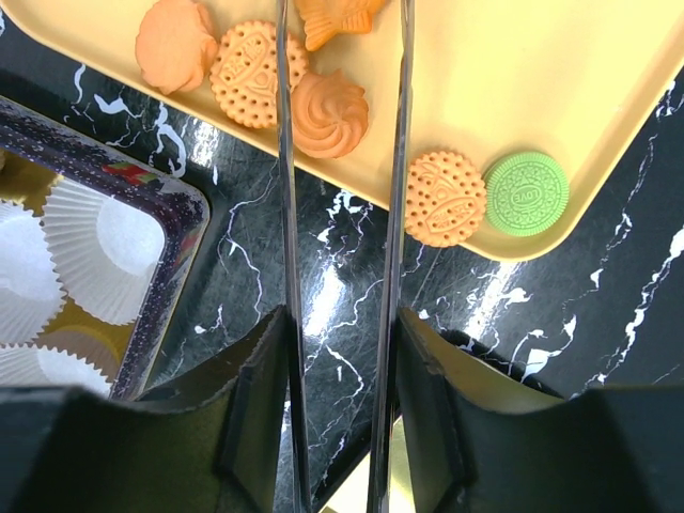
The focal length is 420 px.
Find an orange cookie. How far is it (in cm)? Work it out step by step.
Pixel: (445, 189)
Edge pixels: (445, 152), (445, 246)
Apparent size = 246 - 152 = 94 px
Actual size ≈ 4.7 cm
Depth = focal length * actual size / apparent size = 420 * 4.7 / 94 = 21.0 cm
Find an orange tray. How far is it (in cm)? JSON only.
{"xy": [561, 79], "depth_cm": 20.6}
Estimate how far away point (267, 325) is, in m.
0.122
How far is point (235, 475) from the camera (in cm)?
6.7
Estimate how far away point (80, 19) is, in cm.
19.8
